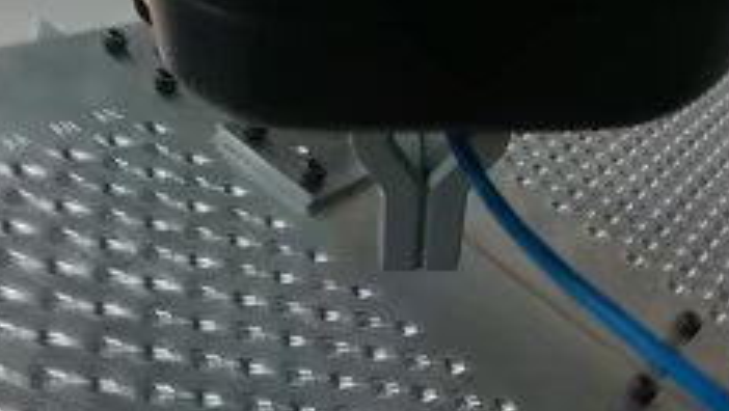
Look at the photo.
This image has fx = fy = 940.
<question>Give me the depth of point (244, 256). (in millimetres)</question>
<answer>312</answer>
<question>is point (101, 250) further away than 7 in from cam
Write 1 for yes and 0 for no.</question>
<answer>1</answer>
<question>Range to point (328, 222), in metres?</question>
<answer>0.346</answer>
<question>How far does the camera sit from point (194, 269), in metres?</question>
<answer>0.298</answer>
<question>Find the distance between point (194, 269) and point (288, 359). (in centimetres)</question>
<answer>4.3</answer>
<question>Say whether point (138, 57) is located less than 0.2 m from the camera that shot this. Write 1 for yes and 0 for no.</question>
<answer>0</answer>
